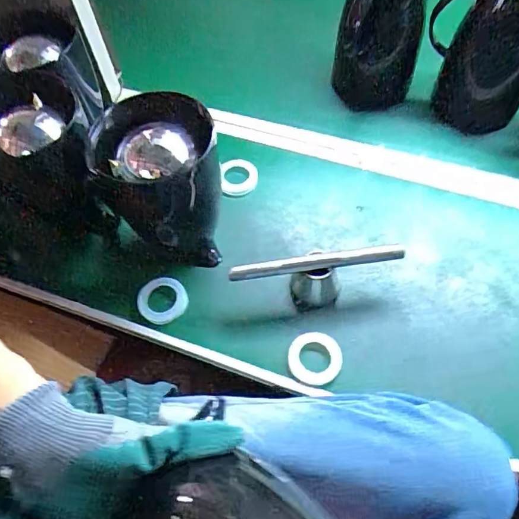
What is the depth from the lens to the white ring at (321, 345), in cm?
52.3
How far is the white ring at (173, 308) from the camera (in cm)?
56.1
